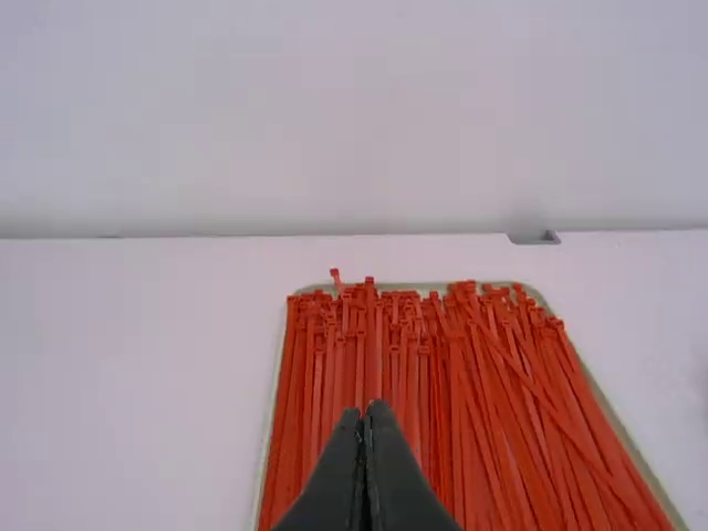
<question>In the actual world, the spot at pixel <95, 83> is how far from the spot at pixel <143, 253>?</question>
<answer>19.8 centimeters</answer>
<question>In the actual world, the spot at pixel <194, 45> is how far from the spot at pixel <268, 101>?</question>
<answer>9.4 centimeters</answer>
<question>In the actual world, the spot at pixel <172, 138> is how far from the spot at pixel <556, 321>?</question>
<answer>47.4 centimeters</answer>
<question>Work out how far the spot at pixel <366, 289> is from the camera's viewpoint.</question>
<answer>44.6 centimeters</answer>
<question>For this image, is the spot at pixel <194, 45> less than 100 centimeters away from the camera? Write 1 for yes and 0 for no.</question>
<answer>1</answer>
